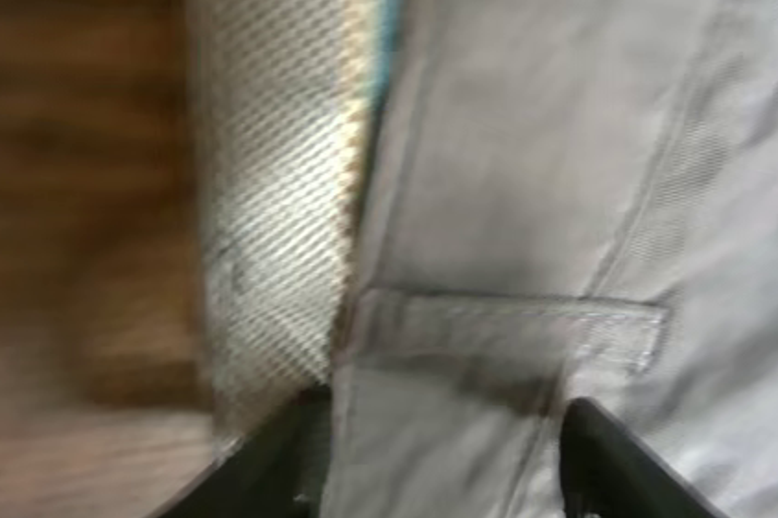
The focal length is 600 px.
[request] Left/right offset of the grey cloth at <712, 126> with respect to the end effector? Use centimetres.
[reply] I'd say 4.5 cm to the right.
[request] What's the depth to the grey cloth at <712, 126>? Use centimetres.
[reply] About 9.9 cm.
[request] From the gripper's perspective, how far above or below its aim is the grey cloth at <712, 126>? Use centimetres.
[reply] About 4.1 cm up.
